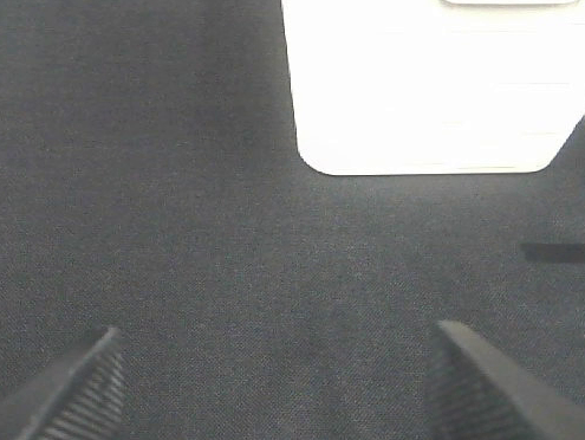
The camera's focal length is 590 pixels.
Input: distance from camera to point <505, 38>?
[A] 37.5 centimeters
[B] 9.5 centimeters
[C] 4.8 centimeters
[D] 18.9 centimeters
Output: [A] 37.5 centimeters
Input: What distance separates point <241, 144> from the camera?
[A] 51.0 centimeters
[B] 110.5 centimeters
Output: [A] 51.0 centimeters
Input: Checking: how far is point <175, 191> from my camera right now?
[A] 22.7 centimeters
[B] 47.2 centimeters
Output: [B] 47.2 centimeters
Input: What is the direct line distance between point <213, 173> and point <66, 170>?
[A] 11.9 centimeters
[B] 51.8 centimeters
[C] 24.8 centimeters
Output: [A] 11.9 centimeters
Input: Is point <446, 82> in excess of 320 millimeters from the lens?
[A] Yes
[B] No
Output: [A] Yes
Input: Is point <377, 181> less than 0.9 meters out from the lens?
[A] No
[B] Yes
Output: [B] Yes
